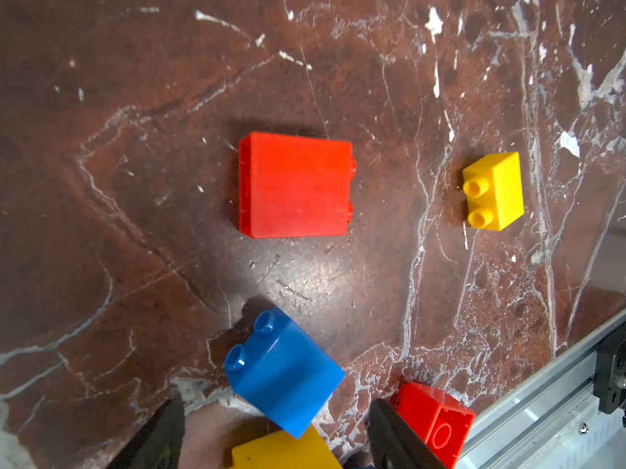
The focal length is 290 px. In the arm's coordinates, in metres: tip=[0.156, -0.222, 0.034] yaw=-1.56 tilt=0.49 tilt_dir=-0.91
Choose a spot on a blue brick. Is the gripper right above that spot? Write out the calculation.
Blue brick: at (283, 373)
Where the gripper would land: (259, 394)
Offset right in the image ~ 0.010 m
Offset up in the image ~ 0.006 m
Image right, in the arm's axes = (cos(yaw), sin(yaw)) = (cos(-1.56), sin(-1.56)) = (0.011, -1.000)
Image up, in the arm's axes = (-sin(yaw), cos(yaw)) = (1.000, 0.011)
Move = offset right * image right + offset up * image up = 0.010 * (0.011, -1.000) + 0.006 * (1.000, 0.011) = (0.006, -0.010) m
Goal = tip + move = (0.156, -0.222) + (0.006, -0.010) = (0.162, -0.232) m
Length of the move = sqrt(0.006**2 + (-0.010)**2) = 0.012 m
Lined up (within 0.02 m)? 0.012 < 0.02, so yes
